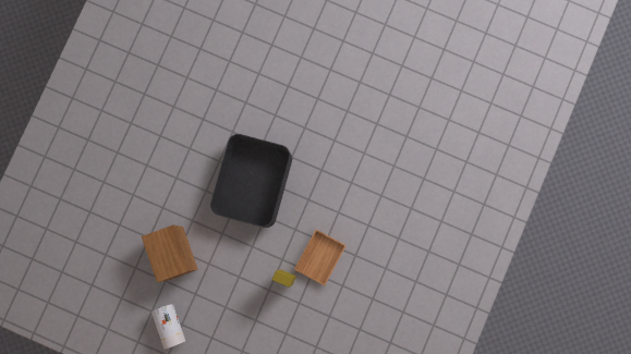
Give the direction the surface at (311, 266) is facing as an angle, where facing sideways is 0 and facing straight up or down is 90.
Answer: 90 degrees
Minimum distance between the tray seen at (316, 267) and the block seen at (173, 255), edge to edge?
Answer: 15 cm
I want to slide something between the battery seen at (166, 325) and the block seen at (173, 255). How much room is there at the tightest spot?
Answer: 4 cm
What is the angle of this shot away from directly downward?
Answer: 8 degrees
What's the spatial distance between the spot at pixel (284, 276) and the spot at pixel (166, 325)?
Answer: 20 cm
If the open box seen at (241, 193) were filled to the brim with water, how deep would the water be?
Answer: 3 cm
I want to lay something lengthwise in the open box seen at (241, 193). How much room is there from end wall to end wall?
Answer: 13 cm
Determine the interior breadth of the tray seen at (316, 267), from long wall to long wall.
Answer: 5 cm
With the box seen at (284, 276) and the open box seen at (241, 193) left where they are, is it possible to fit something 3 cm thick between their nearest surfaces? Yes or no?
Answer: yes
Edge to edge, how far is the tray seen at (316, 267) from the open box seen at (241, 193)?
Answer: 6 cm
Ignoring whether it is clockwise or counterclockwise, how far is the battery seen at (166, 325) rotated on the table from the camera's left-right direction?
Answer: 70 degrees
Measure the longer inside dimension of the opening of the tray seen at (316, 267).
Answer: 7 cm
